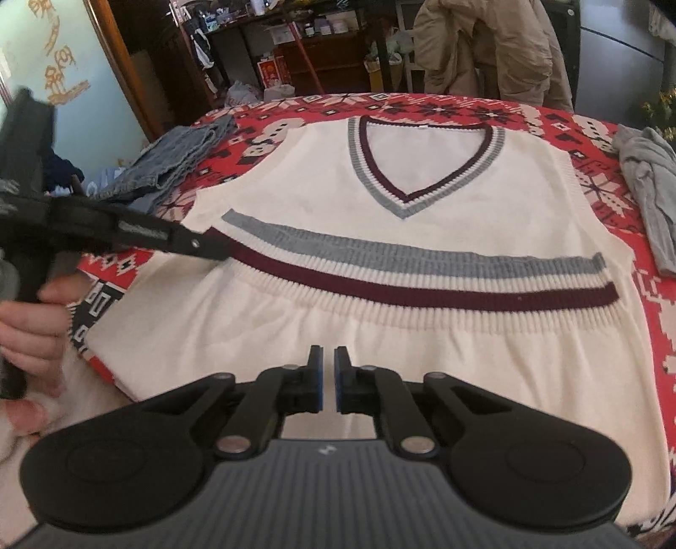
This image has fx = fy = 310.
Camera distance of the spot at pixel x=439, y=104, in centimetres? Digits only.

40.9

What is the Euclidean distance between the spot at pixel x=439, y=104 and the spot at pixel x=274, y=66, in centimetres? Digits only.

170.6

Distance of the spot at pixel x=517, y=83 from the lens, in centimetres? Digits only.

69.0

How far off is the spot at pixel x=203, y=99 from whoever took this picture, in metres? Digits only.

1.818

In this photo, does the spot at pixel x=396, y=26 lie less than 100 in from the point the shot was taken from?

Yes

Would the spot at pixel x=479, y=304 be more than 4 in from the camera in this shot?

Yes

